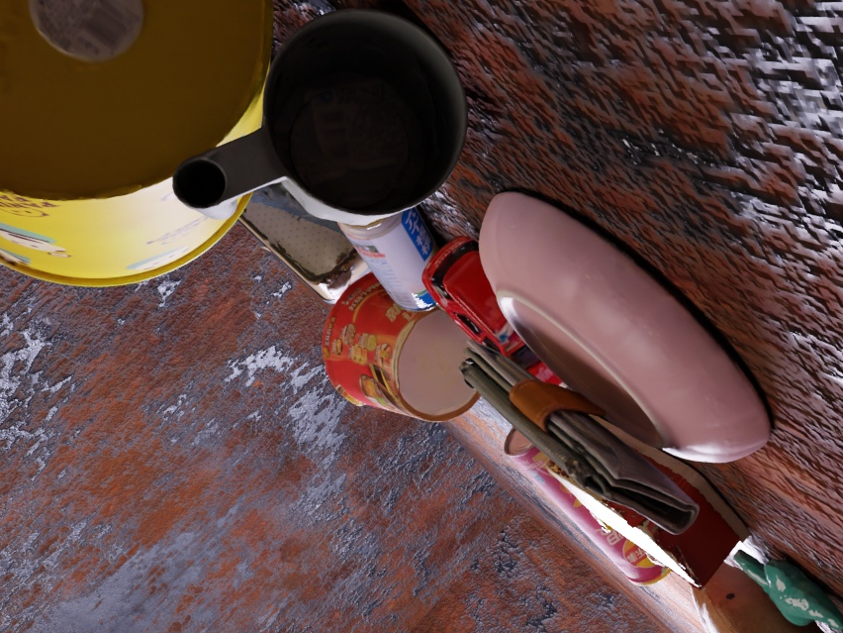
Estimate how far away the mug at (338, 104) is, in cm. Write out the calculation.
Opposite edges: (178, 167), (454, 167)
Real size across the line of sight ≈ 12.5 cm
Size in the image = 454 - 178 = 276 px
Focal length ≈ 910 px
Distance = focal length * real size / size in the image = 910 * 12.5 / 276 = 41.2 cm
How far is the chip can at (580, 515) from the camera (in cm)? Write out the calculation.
Opposite edges: (504, 441), (656, 582)
Real size across the line of sight ≈ 21.0 cm
Size in the image = sqrt((656 - 504)^2 + (582 - 441)^2) = 207 px
Distance = focal length * real size / size in the image = 910 * 21.0 / 207 = 92.3 cm
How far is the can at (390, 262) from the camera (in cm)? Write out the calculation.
Opposite edges: (339, 225), (435, 306)
Real size across the line of sight ≈ 9.3 cm
Size in the image = sqrt((435 - 339)^2 + (306 - 225)^2) = 126 px
Distance = focal length * real size / size in the image = 910 * 9.3 / 126 = 67.2 cm
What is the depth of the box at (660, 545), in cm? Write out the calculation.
Opposite edges: (551, 464), (709, 578)
Real size across the line of sight ≈ 15.6 cm
Size in the image = sqrt((709 - 551)^2 + (578 - 464)^2) = 195 px
Distance = focal length * real size / size in the image = 910 * 15.6 / 195 = 72.8 cm
